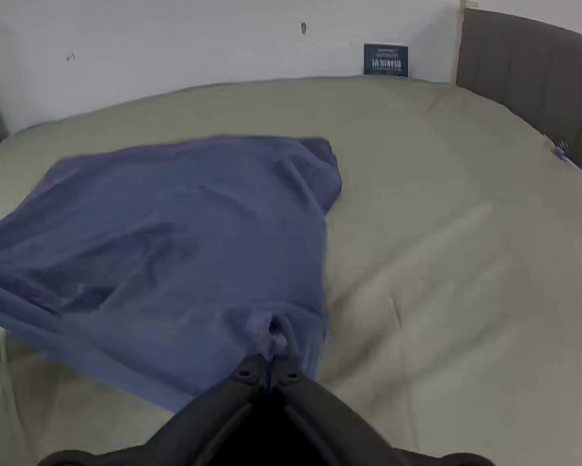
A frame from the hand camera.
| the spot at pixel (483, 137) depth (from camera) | 19.5 inches |
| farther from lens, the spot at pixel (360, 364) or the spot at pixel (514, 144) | the spot at pixel (514, 144) |
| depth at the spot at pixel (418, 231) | 12.9 inches |
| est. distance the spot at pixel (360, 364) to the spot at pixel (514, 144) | 21.7 inches |
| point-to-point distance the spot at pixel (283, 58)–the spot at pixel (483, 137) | 30.1 inches |
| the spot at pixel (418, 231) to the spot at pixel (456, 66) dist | 38.7 inches |
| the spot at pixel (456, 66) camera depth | 34.7 inches |
